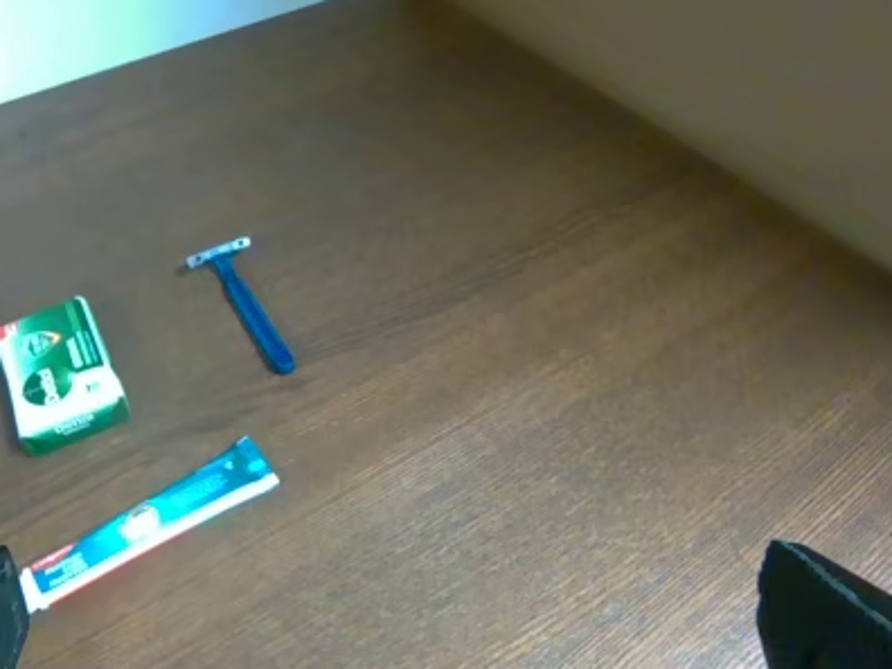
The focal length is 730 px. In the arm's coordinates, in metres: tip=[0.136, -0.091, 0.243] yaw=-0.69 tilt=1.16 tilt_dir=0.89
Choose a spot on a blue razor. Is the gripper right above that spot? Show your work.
Blue razor: at (215, 255)
Where the gripper would land: below the picture
Offset right in the picture ≈ -0.114 m
Offset up in the picture ≈ 0.328 m
Picture right, in the arm's axes = (cos(yaw), sin(yaw)) = (cos(-0.69), sin(-0.69)) = (0.771, -0.637)
Picture up, in the arm's axes = (-sin(yaw), cos(yaw)) = (0.637, 0.771)
Move = offset right × picture right + offset up × picture up = -0.114 × (0.771, -0.637) + 0.328 × (0.637, 0.771) = (0.121, 0.326) m
Goal = tip + move = (0.136, -0.091) + (0.121, 0.326) = (0.257, 0.235) m
Length of the move = √(0.121² + 0.326²) = 0.348 m
Lined up (within 0.02 m)? 0.348 ≥ 0.02, so no
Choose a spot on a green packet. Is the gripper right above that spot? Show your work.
Green packet: at (66, 390)
Where the gripper would land: below the picture
Offset right in the picture ≈ -0.175 m
Offset up in the picture ≈ 0.201 m
Picture right, in the arm's axes = (cos(yaw), sin(yaw)) = (cos(-0.69), sin(-0.69)) = (0.771, -0.637)
Picture up, in the arm's axes = (-sin(yaw), cos(yaw)) = (0.637, 0.771)
Move = offset right × picture right + offset up × picture up = -0.175 × (0.771, -0.637) + 0.201 × (0.637, 0.771) = (-0.007, 0.266) m
Goal = tip + move = (0.136, -0.091) + (-0.007, 0.266) = (0.129, 0.175) m
Length of the move = √((-0.007)² + 0.266²) = 0.266 m
Lined up (within 0.02 m)? 0.266 ≥ 0.02, so no
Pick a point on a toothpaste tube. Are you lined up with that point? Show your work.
Toothpaste tube: at (235, 478)
Where the gripper would land: below the picture
Offset right in the picture ≈ -0.078 m
Offset up in the picture ≈ 0.156 m
Picture right, in the arm's axes = (cos(yaw), sin(yaw)) = (cos(-0.69), sin(-0.69)) = (0.771, -0.637)
Picture up, in the arm's axes = (-sin(yaw), cos(yaw)) = (0.637, 0.771)
Move = offset right × picture right + offset up × picture up = -0.078 × (0.771, -0.637) + 0.156 × (0.637, 0.771) = (0.039, 0.170) m
Goal = tip + move = (0.136, -0.091) + (0.039, 0.170) = (0.175, 0.079) m
Length of the move = √(0.039² + 0.170²) = 0.174 m
Lined up (within 0.02 m)? 0.174 ≥ 0.02, so no
